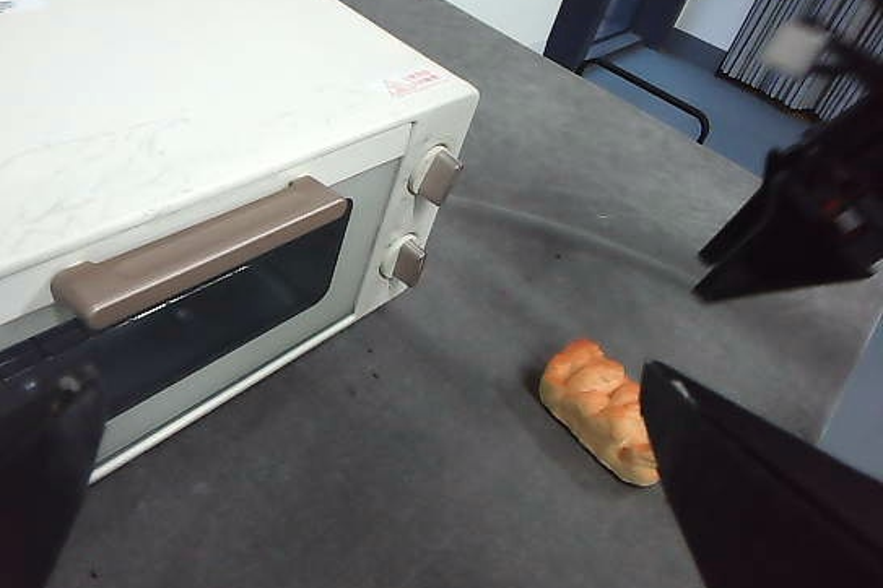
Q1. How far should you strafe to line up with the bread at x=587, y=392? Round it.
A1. Right by 0.15 m.

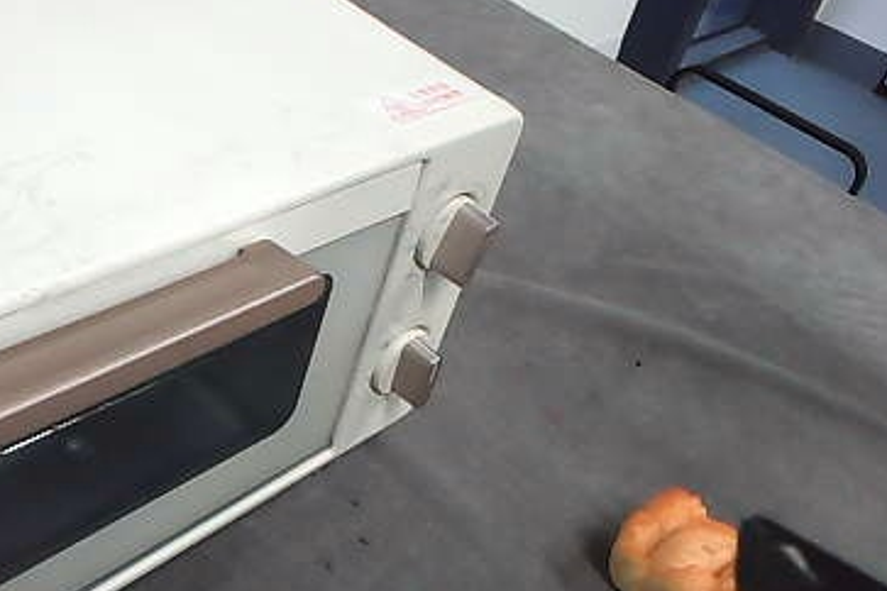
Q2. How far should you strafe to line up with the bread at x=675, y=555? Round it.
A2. Right by 0.15 m.

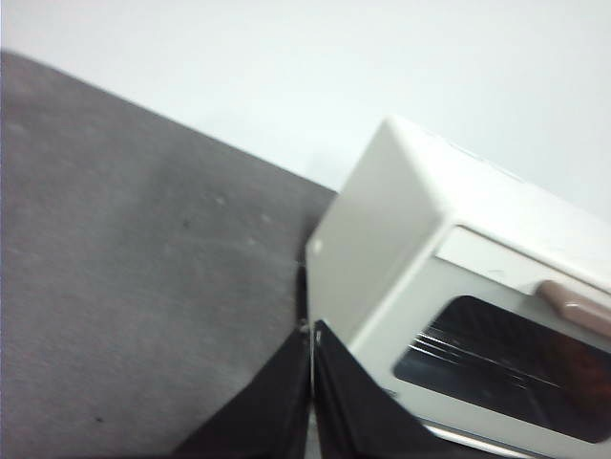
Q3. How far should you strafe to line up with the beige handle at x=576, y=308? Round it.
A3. Right by 0.15 m.

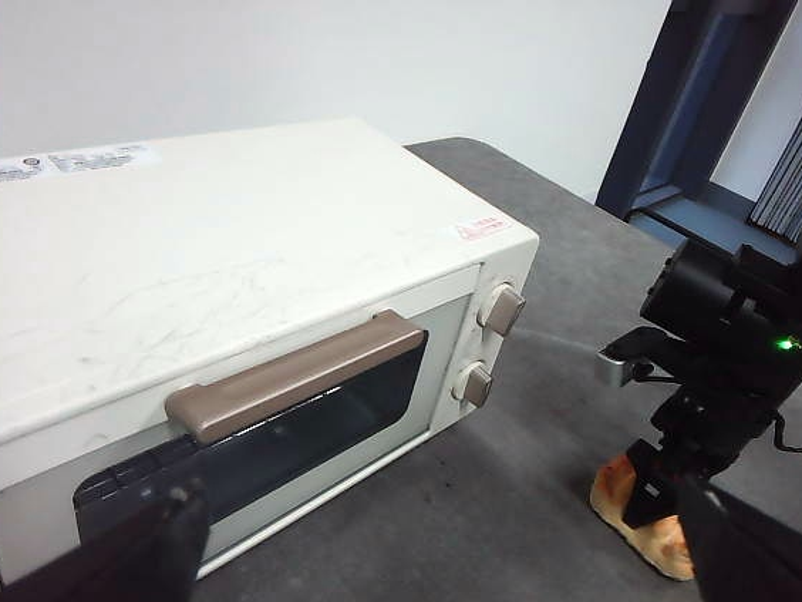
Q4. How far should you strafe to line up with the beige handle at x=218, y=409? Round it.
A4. Left by 0.10 m.

